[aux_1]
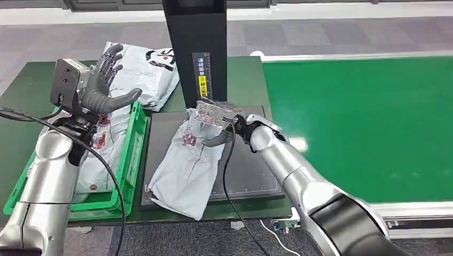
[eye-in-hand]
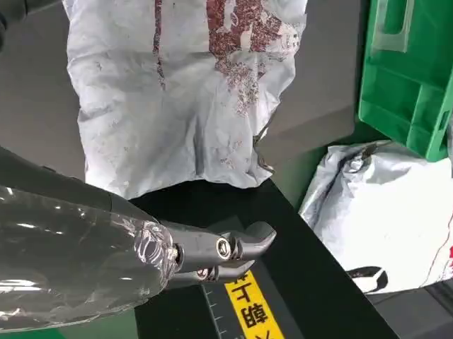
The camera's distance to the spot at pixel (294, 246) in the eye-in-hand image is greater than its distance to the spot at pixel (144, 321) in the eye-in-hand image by 1.2 in.
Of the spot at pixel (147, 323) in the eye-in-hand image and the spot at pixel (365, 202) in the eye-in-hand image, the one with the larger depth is the spot at pixel (365, 202) in the eye-in-hand image.
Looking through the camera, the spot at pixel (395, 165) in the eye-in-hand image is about 15.5 in away.
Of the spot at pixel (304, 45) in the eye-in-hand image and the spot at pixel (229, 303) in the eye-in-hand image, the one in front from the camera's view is the spot at pixel (229, 303) in the eye-in-hand image.
